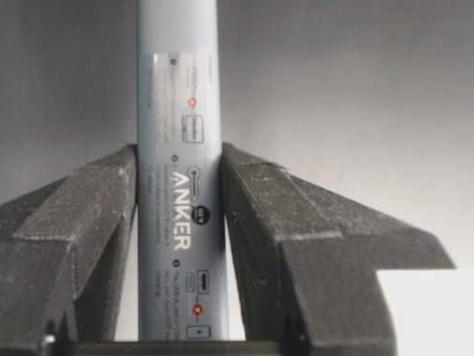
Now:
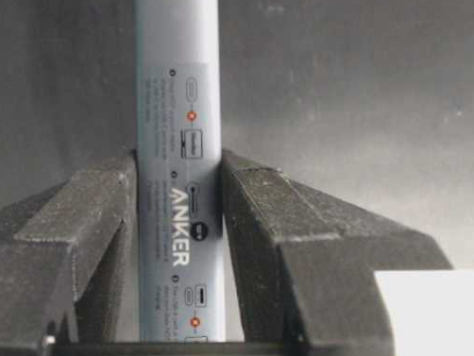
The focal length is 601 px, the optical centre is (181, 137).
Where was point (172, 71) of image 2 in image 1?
moved
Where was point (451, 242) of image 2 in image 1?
[421, 138]
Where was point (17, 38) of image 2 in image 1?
out of view
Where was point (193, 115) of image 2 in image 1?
moved
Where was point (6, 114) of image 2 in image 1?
out of view
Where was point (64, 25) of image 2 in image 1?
out of view
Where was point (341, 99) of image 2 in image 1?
out of view
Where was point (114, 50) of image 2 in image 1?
out of view
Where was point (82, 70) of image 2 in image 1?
out of view
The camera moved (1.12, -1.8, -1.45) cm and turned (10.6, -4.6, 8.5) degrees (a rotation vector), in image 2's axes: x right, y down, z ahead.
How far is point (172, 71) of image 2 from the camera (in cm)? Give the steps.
In image 1: it moved, so can't triangulate
Depth ~ 15.1 cm
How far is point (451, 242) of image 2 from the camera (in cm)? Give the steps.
In image 1: (421, 138)
Lens distortion: small
Corrected for the turn = (421, 138) rotated by (-10.6, 4.6, -8.5) degrees = (488, 211)
Parallax in x = 488 - 451 = 37 px
Pixels from centre = 488 - 181 = 307 px
Depth = (focal length * move right - pixels from centre * move ahead) / parallax = (601 * 1.12 - 307 * (-1.45)) / 37 = (673.12 - (-445.15)) / 37 = 1118.27 / 37 = 30.2 cm
